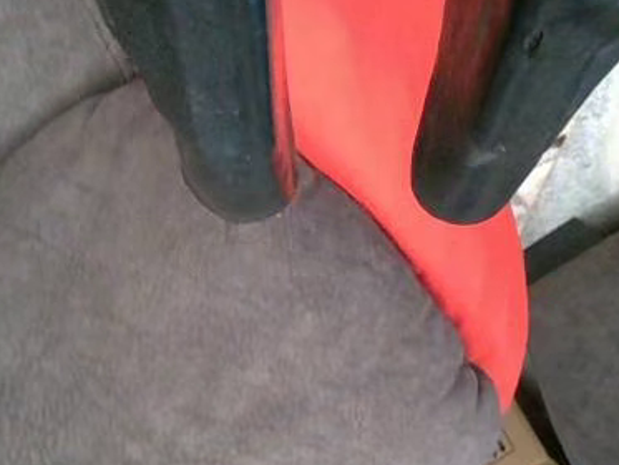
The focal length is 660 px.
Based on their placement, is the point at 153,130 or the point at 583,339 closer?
the point at 153,130

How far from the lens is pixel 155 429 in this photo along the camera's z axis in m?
0.258

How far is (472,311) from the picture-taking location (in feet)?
1.176

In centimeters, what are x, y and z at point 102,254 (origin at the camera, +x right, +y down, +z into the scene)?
(-7.8, 0.9, 25.3)

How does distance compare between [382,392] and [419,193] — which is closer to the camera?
[419,193]

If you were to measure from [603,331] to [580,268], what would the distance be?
10.9 cm

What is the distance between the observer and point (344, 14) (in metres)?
0.256

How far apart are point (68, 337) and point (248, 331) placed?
0.223 feet

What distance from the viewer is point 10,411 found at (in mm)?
261

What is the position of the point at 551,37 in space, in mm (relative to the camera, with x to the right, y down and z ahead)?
(22, -18, 59)

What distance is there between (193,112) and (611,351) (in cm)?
88.4

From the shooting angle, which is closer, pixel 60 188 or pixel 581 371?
pixel 60 188

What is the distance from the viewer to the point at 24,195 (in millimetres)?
272

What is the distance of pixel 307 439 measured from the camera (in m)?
0.268

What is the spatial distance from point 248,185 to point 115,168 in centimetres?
18.8

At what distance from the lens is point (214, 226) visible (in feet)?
0.820

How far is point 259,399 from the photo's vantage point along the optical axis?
25.8 cm

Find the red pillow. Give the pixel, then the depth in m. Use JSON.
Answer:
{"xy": [372, 47], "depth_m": 0.269}
